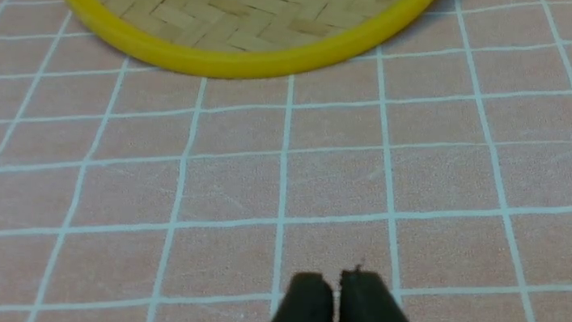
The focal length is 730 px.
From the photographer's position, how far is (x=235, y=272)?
301 mm

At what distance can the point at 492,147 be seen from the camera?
1.105 feet

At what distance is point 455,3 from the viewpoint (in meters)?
0.427

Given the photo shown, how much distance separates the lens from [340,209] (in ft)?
1.047

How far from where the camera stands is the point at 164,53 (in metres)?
0.402

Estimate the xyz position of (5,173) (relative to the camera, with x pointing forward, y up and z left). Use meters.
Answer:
(0.361, -0.006, 0.135)

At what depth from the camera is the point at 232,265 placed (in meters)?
0.304

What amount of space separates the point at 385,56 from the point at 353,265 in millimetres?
145

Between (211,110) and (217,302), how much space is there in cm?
12.1

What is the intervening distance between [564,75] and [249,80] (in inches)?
6.47

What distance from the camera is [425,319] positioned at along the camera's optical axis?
275 millimetres

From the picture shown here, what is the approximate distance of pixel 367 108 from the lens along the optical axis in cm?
36.7

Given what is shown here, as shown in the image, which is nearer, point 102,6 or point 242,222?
point 242,222

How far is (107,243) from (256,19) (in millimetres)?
167

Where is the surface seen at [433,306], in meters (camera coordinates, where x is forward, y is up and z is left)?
(0.278, -0.056, -0.056)

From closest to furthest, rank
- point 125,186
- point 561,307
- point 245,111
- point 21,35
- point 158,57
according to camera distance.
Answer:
point 561,307 → point 125,186 → point 245,111 → point 158,57 → point 21,35

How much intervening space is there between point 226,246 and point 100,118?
117 millimetres

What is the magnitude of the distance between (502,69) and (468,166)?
3.00 inches

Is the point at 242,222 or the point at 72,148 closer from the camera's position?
the point at 242,222

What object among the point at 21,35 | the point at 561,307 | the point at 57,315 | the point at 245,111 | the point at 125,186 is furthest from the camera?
the point at 21,35

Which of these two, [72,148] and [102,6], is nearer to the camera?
[72,148]

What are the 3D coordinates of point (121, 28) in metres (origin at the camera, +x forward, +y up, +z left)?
(0.416, 0.075, 0.092)

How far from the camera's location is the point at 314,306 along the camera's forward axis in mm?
101
